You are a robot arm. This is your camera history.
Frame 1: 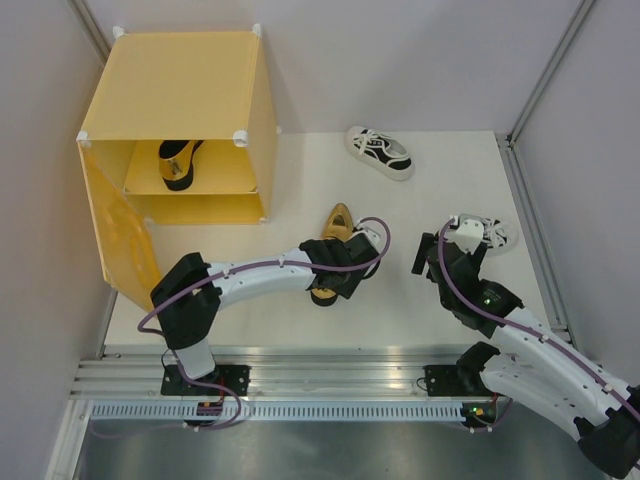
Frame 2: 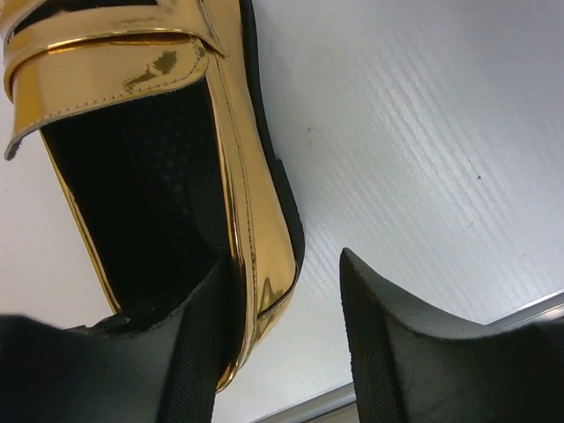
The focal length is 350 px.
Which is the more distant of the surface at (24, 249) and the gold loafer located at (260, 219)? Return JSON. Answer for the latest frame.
{"estimate": "surface at (24, 249)"}
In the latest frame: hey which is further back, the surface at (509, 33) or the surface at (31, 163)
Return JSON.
{"estimate": "surface at (31, 163)"}
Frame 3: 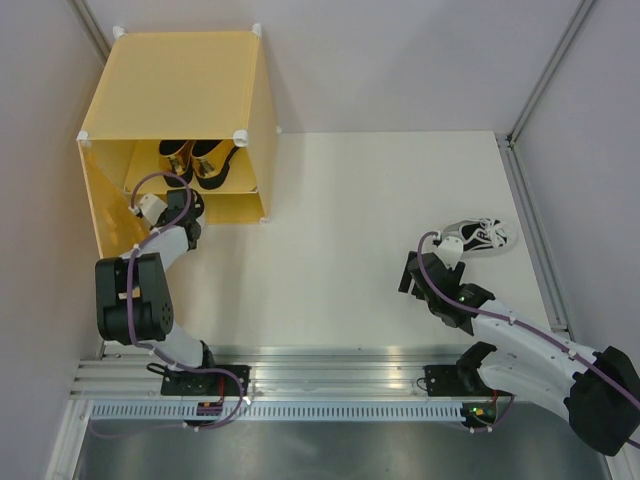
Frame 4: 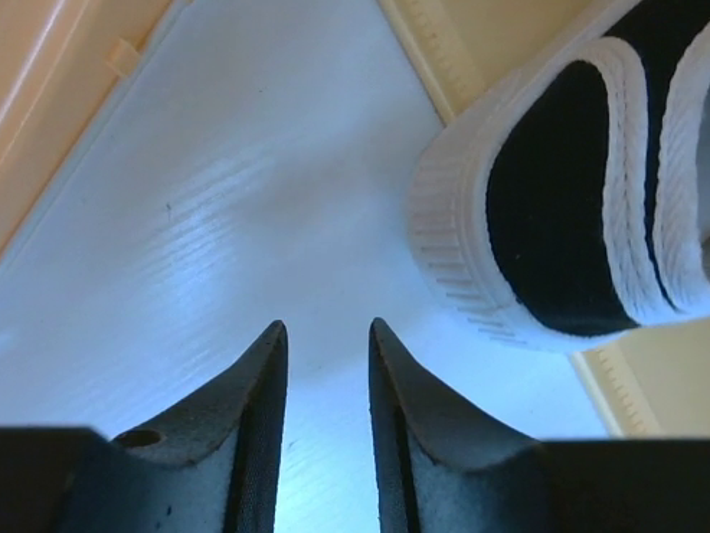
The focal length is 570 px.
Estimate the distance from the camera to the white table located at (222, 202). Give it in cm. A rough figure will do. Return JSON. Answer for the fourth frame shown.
{"estimate_cm": 18}
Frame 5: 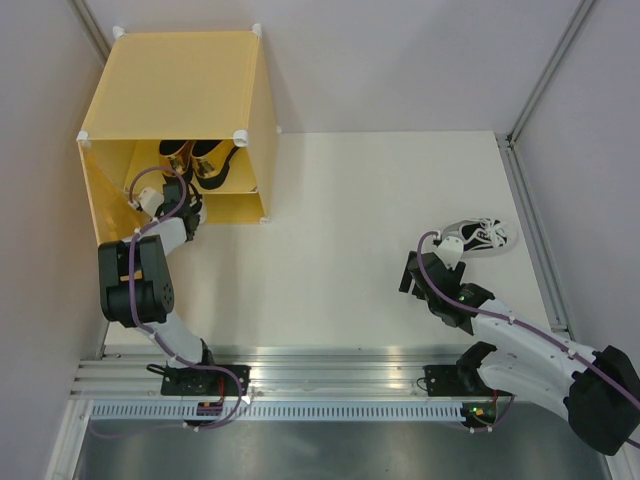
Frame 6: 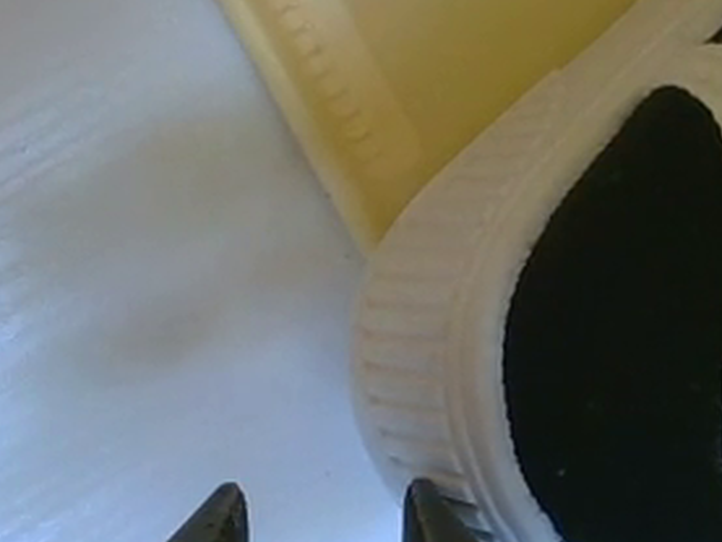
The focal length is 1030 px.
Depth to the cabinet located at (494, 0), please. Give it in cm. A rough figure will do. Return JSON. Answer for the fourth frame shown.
{"estimate_cm": 19}
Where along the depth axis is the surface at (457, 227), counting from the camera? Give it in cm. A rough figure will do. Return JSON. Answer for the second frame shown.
{"estimate_cm": 20}
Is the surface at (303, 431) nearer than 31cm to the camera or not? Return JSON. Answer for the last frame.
{"estimate": true}
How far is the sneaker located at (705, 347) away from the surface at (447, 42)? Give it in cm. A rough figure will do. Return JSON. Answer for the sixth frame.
{"estimate_cm": 8}
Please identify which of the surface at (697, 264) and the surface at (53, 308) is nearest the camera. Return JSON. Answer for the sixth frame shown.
{"estimate": "surface at (697, 264)"}
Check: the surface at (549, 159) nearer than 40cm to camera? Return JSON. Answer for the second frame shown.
{"estimate": true}
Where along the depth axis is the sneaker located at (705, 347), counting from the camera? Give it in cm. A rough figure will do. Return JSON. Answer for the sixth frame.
{"estimate_cm": 12}
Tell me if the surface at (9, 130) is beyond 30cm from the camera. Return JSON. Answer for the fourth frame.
{"estimate": false}
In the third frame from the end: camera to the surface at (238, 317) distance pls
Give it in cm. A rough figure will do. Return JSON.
{"estimate_cm": 19}
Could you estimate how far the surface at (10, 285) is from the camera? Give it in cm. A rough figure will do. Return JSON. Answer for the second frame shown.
{"estimate_cm": 26}
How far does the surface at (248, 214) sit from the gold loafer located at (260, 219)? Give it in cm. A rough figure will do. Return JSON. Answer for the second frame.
{"estimate_cm": 1}
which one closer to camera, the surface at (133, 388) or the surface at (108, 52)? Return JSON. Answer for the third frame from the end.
{"estimate": "surface at (108, 52)"}
